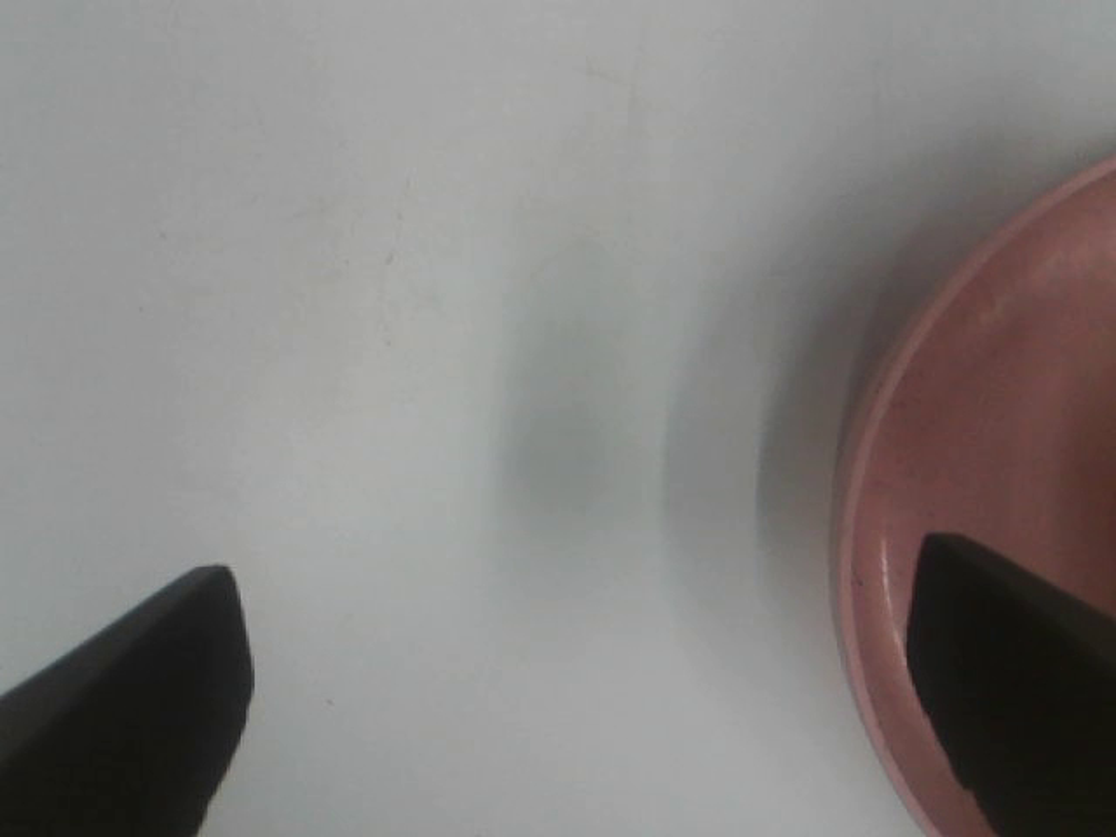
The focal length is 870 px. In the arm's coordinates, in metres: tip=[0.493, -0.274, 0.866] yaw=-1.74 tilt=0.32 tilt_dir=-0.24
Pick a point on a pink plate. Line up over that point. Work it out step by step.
Pink plate: pixel (970, 438)
Going straight down, the gripper lands at: (540, 486)
Error right in the picture ~ 0.112 m
Error up in the picture ~ 0.014 m
Picture right, in the arm's axes = (cos(yaw), sin(yaw)) = (cos(-1.74), sin(-1.74)) = (-0.168, -0.986)
Picture up, in the arm's axes = (-sin(yaw), cos(yaw)) = (0.986, -0.168)
Move = error right * picture right + error up * picture up = 0.112 * (-0.168, -0.986) + 0.014 * (0.986, -0.168) = (-0.005, -0.113) m
New position = tip + move = (0.493, -0.274) + (-0.005, -0.113) = (0.488, -0.387) m
Distance to move = sqrt((-0.005)**2 + (-0.113)**2) = 0.113 m
Lined up already (within 0.02 m)? 0.113 >= 0.02, so no
